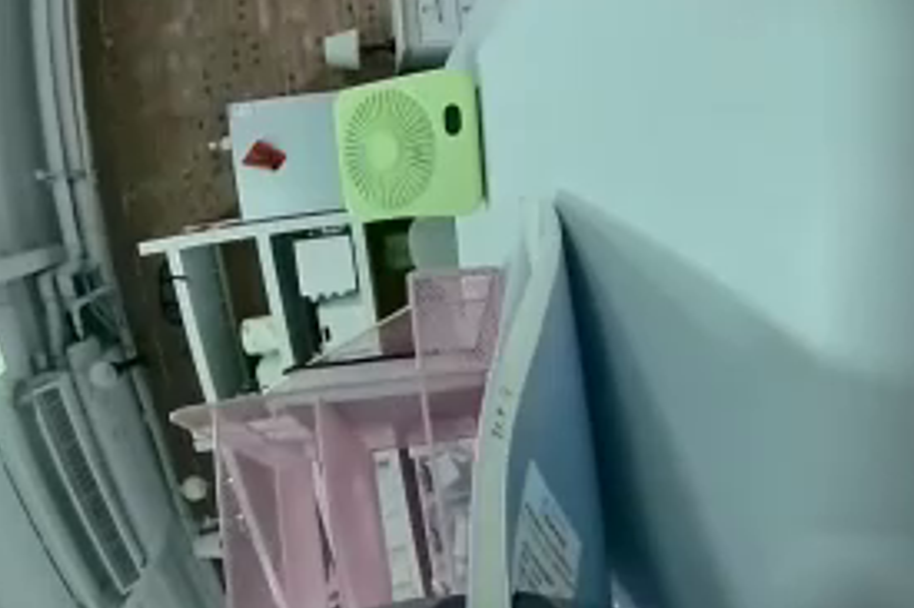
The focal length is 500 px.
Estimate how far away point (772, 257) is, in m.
0.115
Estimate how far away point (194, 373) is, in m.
2.827
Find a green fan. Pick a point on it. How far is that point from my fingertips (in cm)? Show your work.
Where the fingertips would meet: pixel (462, 590), depth ≈ 10.7 cm
Green fan: pixel (407, 147), depth ≈ 44.4 cm
Forward = object depth - fingertip depth = 44.4 - 10.7 = 33.7 cm
Right of the fingertips ≈ -7.3 cm
Down from the fingertips ≈ -24.7 cm
Straight-line distance = sqrt(forward^2 + right^2 + down^2) = sqrt(33.7^2 + (-7.3)^2 + (-24.7)^2) = 42.4 cm
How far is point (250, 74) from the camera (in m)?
2.330
